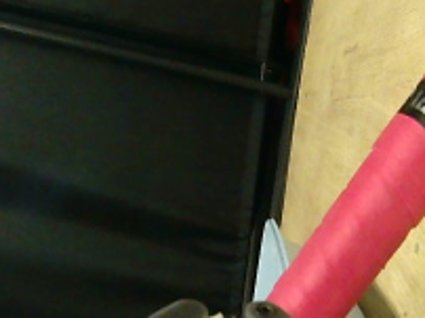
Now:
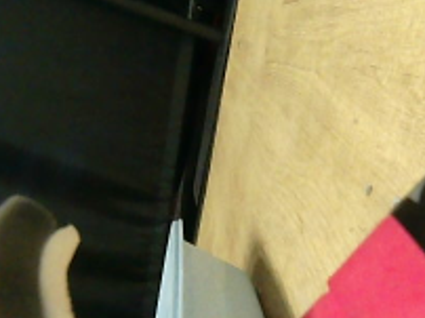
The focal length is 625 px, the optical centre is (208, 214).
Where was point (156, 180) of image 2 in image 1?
[236, 222]
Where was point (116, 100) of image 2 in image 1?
[206, 152]
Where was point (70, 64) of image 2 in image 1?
[168, 125]
